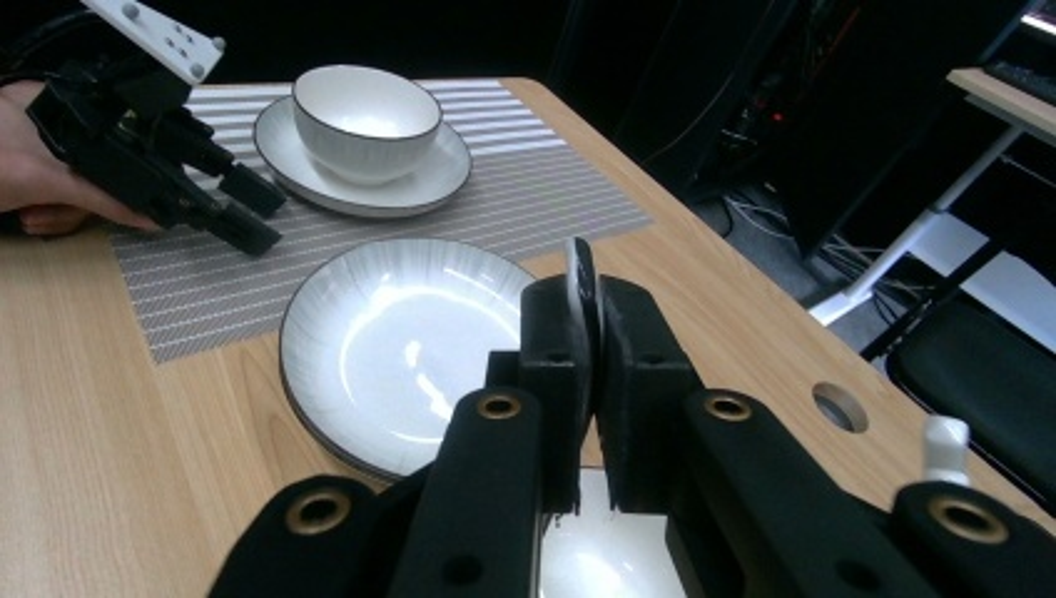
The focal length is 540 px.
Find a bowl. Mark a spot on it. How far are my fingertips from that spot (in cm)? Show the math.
Where the fingertips would meet: at (569, 339), depth ≈ 11.2 cm
Bowl: at (367, 113), depth ≈ 47.3 cm
Ahead = object depth - fingertip depth = 47.3 - 11.2 = 36.1 cm
Right of the fingertips ≈ -14.8 cm
Down from the fingertips ≈ -17.1 cm
Straight-line distance = √(ahead² + right² + down²) = √(36.1² + (-14.8)² + (-17.1)²) = 42.6 cm
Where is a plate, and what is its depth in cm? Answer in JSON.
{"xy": [285, 145], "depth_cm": 45.7}
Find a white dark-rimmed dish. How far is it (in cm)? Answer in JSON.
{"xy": [606, 559], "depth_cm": 24.0}
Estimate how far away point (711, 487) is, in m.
0.063
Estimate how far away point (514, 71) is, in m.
1.819
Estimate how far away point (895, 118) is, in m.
1.431
